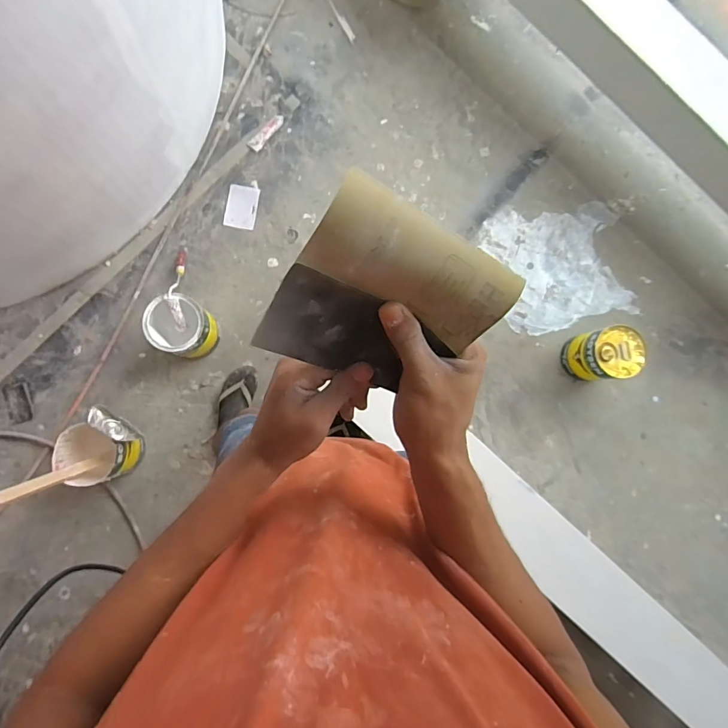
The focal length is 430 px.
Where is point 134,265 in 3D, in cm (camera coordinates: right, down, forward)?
(-76.4, -32.8, 142.8)

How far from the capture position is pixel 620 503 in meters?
1.533

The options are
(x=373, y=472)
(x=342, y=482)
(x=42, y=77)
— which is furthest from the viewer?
(x=42, y=77)

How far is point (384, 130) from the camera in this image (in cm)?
156.4

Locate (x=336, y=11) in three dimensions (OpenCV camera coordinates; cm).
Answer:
(-10.0, -129.9, 158.2)

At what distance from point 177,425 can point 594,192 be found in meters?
1.713

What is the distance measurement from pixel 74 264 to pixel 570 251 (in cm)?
168.3

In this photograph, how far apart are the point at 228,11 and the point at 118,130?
2.719 feet

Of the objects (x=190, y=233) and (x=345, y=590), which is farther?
(x=190, y=233)

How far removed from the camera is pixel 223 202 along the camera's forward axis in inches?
58.46

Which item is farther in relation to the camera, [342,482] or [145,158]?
[145,158]

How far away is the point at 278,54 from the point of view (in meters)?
1.554

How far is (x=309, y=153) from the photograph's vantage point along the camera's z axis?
5.003 ft

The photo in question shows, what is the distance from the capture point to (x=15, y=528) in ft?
4.412

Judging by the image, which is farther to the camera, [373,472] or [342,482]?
[373,472]

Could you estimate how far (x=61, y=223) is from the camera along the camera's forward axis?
115.0 centimetres

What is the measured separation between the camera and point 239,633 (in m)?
0.257

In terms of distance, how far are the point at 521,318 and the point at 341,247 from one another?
1.408 metres

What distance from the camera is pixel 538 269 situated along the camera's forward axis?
1564mm

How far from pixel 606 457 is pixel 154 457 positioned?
1.561 meters

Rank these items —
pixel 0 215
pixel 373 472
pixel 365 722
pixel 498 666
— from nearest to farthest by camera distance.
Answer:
pixel 365 722 → pixel 498 666 → pixel 373 472 → pixel 0 215

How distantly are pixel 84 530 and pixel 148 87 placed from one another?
1319 millimetres

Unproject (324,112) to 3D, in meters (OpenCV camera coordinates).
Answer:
(-0.143, -0.903, 1.542)
